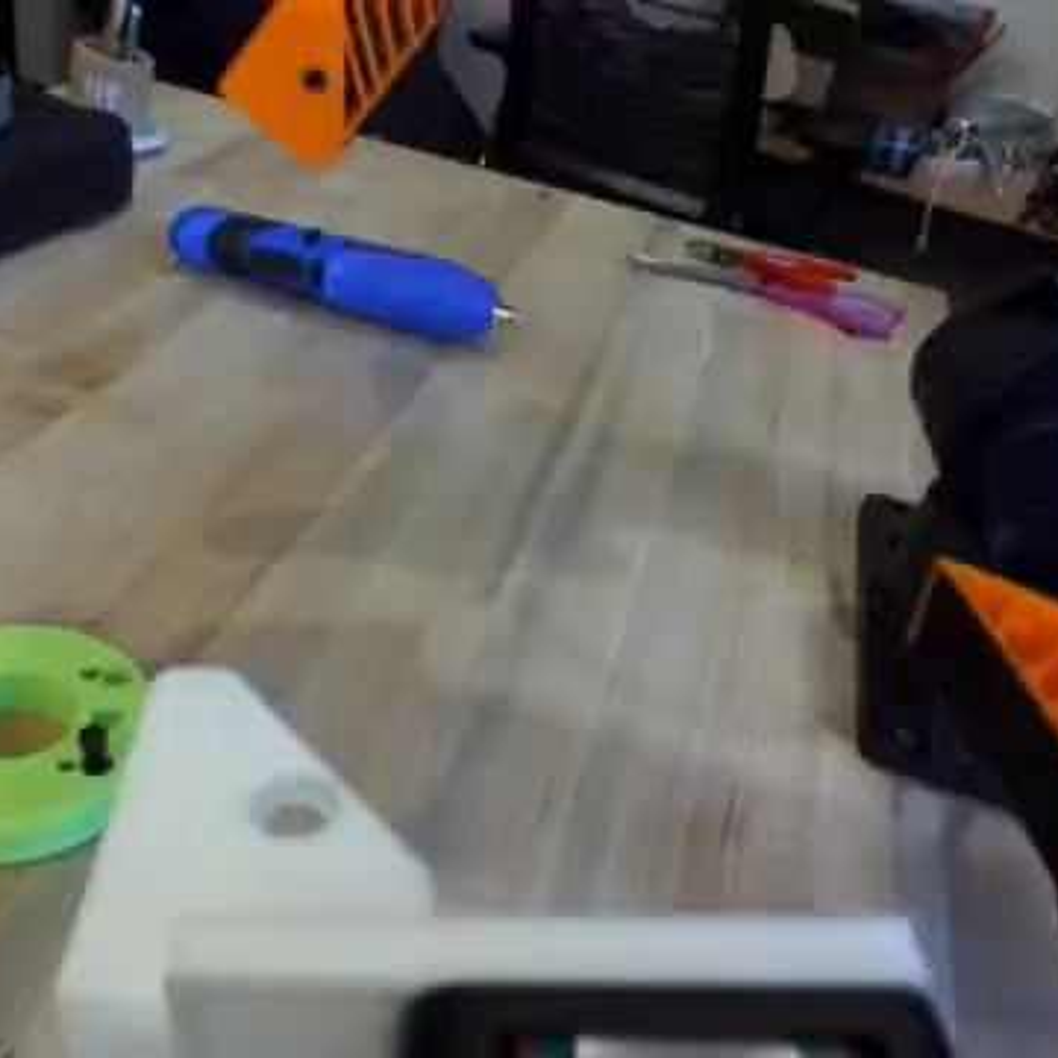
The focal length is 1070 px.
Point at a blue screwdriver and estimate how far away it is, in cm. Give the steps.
Location: (336, 271)
Opposite edges: (171, 224), (507, 320)
Size in the image = √((507 − 171)² + (320 − 224)²) = 349 px
Actual size ≈ 21.6 cm
Depth = focal length × actual size / size in the image = 1070 × 21.6 / 349 = 66.2 cm
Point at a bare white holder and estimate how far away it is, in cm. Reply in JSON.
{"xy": [233, 853], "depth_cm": 10.4}
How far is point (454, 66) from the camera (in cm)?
202.9
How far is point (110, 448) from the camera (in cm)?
50.4
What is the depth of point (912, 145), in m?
1.816
